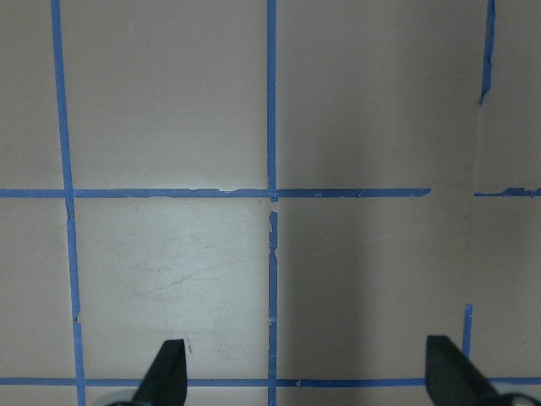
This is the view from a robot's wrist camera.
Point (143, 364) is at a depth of 19.2 in.
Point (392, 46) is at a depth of 17.2 in.
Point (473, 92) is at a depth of 17.5 in.
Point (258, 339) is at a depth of 19.0 in.
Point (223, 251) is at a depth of 18.4 in.
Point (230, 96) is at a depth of 17.5 in.
